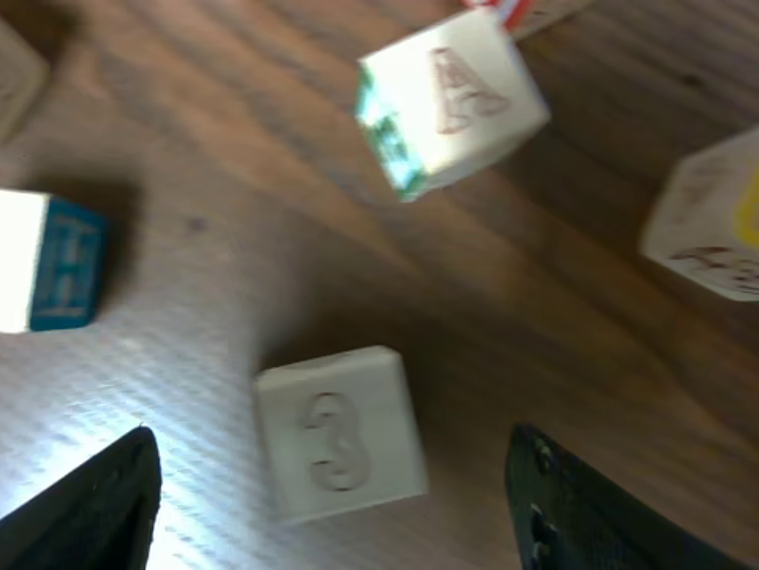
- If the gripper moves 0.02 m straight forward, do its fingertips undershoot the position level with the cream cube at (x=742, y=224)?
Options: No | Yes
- Yes
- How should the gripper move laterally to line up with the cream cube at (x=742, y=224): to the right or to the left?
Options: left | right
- right
